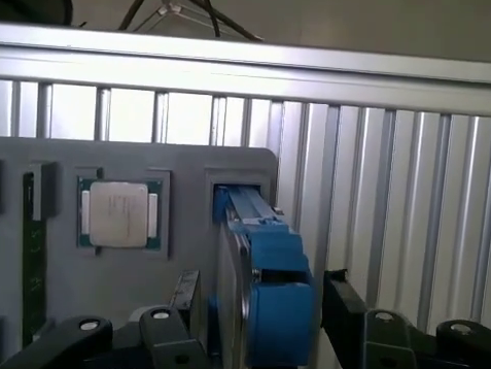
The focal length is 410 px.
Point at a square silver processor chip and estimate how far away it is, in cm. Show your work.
Position in the image: (118, 204)
Edges: (117, 247), (119, 183)
Size in the image = √((119 - 117)² + (247 - 183)²) = 64 px
Real size ≈ 4.2 cm
Distance from the camera = focal length · real size / size in the image = 410 · 4.2 / 64 = 26.9 cm
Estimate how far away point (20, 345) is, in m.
0.263
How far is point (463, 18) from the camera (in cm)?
110.6
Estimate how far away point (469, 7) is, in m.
1.106
